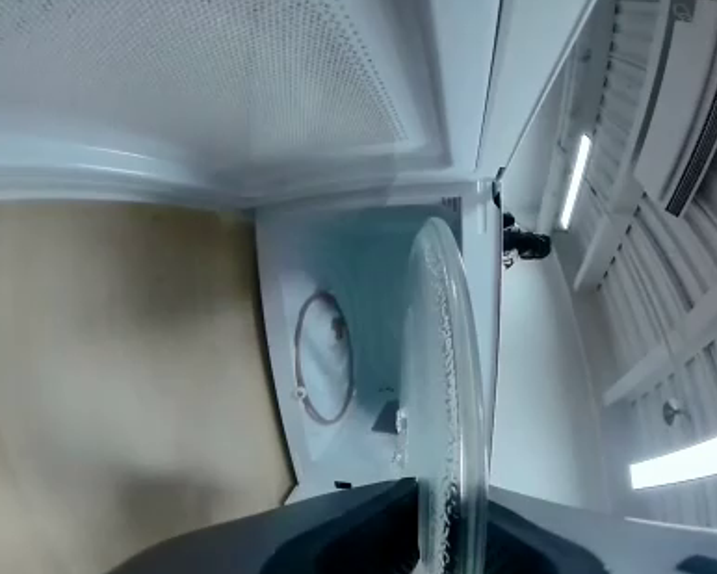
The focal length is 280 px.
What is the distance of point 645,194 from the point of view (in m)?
1.98

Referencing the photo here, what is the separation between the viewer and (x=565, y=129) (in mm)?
2769

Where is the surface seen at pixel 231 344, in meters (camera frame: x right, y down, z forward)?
(-0.133, 0.055, 0.286)

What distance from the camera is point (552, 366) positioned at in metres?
2.61

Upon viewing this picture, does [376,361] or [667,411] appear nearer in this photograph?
[376,361]

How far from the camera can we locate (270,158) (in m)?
0.19

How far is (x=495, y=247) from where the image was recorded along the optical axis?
224mm

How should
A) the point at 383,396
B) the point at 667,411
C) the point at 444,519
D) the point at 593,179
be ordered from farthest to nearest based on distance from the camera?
the point at 593,179, the point at 667,411, the point at 383,396, the point at 444,519

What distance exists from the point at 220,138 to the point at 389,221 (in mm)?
338

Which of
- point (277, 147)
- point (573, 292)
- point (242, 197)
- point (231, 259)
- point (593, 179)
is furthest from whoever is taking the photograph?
point (573, 292)

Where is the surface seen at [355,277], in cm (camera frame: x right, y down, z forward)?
(-0.5, -1.7, 50.5)

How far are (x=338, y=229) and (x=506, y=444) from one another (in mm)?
2873

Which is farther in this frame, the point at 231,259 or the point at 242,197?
the point at 231,259

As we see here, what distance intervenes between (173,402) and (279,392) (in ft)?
0.40

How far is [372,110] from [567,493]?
10.522 ft

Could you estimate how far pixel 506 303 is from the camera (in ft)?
10.88

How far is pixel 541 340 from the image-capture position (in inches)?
112.47

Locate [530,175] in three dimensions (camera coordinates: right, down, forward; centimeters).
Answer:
(230.3, -168.1, 345.5)

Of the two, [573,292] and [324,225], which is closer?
[324,225]

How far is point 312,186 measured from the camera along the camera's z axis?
0.24 m

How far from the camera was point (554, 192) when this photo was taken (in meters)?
3.33

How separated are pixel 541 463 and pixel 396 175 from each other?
3060mm

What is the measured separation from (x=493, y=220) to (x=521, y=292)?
3.75 meters
